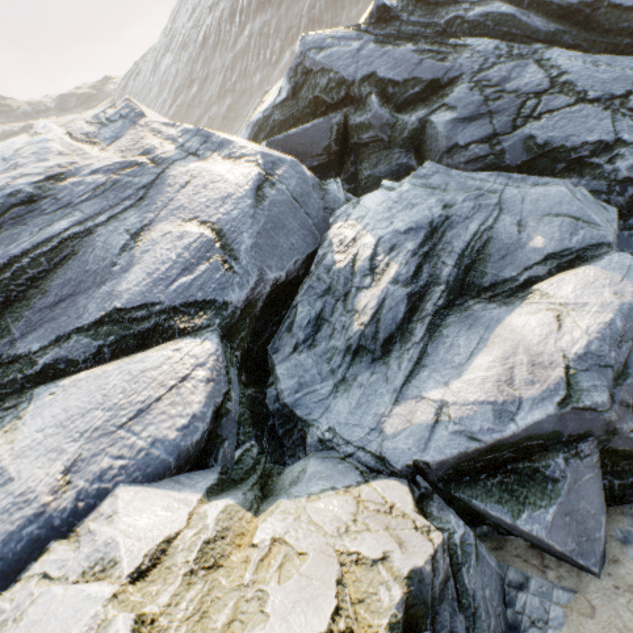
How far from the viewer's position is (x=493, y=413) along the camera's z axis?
17.7ft

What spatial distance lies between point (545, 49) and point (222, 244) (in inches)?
420

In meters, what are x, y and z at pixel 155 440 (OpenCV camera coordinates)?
(-1.89, 1.44, 4.97)

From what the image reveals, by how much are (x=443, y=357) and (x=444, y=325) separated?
25.0 inches

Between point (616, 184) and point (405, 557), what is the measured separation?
9.19 metres

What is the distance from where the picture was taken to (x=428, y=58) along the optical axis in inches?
469

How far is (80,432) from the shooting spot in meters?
5.31

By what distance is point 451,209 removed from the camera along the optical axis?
814 cm

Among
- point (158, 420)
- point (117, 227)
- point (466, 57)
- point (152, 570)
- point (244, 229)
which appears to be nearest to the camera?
point (152, 570)

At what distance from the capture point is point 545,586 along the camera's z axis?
5.35 m

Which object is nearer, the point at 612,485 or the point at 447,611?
the point at 447,611

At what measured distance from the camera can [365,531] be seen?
14.8ft

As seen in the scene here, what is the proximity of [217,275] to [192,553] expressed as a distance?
14.1 feet

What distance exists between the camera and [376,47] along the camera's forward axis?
41.1 ft

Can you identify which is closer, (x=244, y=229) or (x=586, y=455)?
(x=586, y=455)

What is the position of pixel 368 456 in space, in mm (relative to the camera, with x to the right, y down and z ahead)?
(709, 1913, 5956)

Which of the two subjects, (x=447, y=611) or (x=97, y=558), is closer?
(x=97, y=558)

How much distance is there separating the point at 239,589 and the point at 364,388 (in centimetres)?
358

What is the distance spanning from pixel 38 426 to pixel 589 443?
23.2 feet

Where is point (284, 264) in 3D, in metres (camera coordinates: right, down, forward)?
(-0.61, -1.00, 7.85)

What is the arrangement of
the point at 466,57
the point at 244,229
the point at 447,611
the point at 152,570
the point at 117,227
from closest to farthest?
the point at 152,570, the point at 447,611, the point at 244,229, the point at 117,227, the point at 466,57

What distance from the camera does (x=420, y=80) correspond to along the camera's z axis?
38.2 ft

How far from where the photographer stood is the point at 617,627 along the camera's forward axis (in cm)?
486
